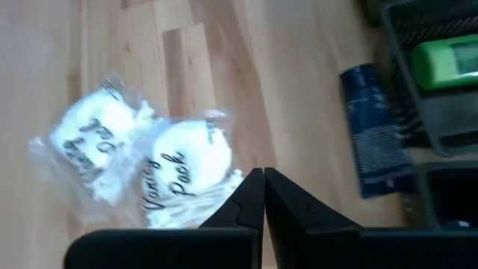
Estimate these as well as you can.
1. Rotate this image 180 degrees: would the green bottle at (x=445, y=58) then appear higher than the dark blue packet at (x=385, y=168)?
no
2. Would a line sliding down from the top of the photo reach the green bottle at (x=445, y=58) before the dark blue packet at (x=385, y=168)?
yes
